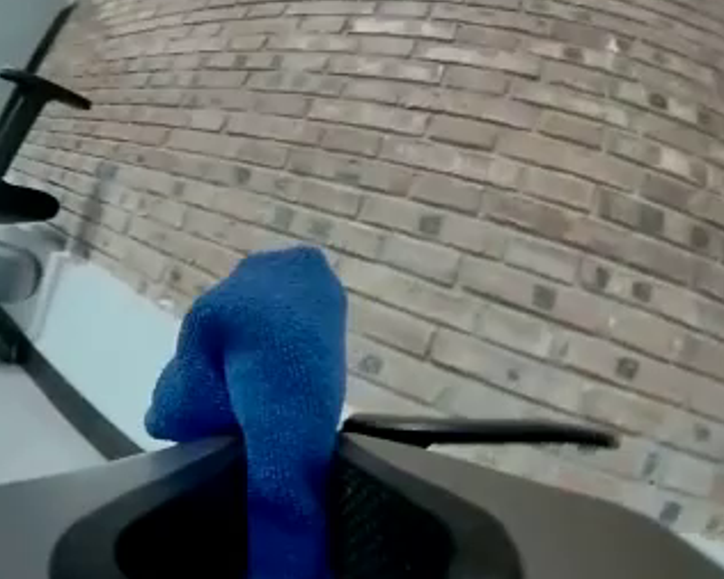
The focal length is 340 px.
- Determine whether the spot at <308, 78> is positioned at a distance of less than 150 cm from the camera.
= Yes.
- How far is the spot at <333, 339> from where the picture was taken (centimeters)? Leave out the unit.
= 10.6
- Order the spot at <92, 410> and the spot at <569, 319> by distance to the camera: which is closest?
= spot at <569, 319>
